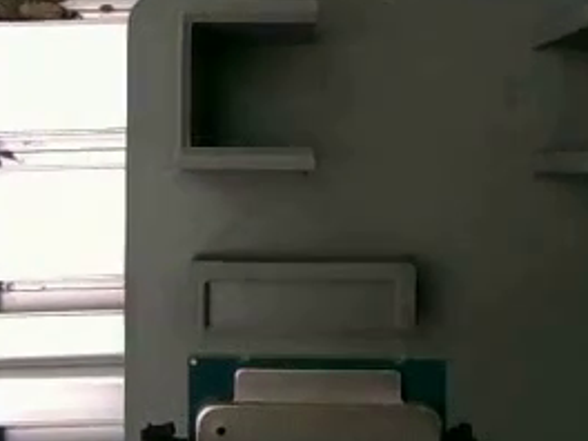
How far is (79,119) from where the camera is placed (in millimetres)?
238

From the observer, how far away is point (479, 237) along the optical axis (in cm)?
23.9

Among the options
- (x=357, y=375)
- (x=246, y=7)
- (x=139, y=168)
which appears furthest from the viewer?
(x=139, y=168)

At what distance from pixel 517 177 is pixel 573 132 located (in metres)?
0.019

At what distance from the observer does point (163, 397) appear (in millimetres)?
237

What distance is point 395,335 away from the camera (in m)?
0.235

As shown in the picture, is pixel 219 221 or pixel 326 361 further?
pixel 219 221

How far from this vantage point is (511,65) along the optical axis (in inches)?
9.29

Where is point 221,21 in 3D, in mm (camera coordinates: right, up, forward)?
(-16, 45, 195)

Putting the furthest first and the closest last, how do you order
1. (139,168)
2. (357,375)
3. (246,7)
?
(139,168) > (246,7) > (357,375)

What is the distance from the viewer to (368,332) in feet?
0.756

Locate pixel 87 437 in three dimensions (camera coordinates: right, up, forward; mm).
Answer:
(-57, -60, 246)

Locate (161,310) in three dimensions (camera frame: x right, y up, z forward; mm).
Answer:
(-35, -24, 236)

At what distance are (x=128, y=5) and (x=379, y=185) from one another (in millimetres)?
85

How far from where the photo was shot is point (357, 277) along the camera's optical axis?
22.6 cm

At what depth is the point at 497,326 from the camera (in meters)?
0.241

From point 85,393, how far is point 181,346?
32 mm

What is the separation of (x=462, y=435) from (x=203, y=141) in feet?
0.356

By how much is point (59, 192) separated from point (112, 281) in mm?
29

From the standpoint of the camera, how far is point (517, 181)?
238mm

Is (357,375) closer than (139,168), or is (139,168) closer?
(357,375)

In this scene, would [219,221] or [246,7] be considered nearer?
[246,7]
